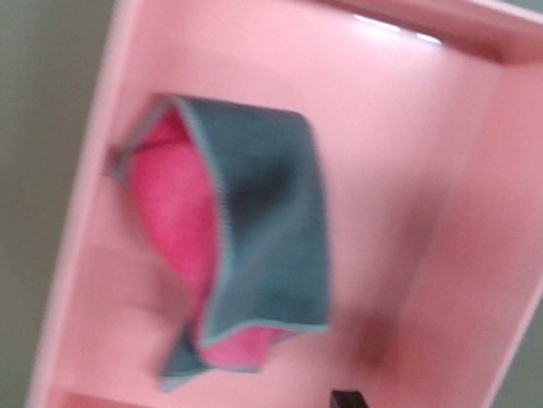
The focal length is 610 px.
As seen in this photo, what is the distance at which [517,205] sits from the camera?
363 mm

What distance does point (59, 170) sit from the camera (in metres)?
0.369

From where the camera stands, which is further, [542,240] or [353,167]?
[353,167]

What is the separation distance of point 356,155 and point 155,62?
0.142 m

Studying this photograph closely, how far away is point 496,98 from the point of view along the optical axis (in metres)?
0.403

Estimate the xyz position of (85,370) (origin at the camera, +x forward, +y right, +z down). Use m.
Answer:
(0.413, -0.129, 0.115)

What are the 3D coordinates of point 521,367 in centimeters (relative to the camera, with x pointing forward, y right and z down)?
(47.8, 18.3, 12.1)

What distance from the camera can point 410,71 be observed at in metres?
0.390

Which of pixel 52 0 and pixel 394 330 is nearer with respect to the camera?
pixel 52 0

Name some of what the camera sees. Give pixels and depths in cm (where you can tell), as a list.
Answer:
- cloth (262, 235): 36.4 cm
- bin (90, 229)

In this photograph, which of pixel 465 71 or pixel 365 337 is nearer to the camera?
pixel 465 71

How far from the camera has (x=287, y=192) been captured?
1.224ft

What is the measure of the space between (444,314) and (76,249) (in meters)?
0.238

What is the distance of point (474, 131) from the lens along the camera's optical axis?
1.348ft

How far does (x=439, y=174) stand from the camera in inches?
16.39

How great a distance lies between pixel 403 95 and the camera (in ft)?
1.293

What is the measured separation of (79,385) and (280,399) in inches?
5.67

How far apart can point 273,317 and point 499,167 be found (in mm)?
165
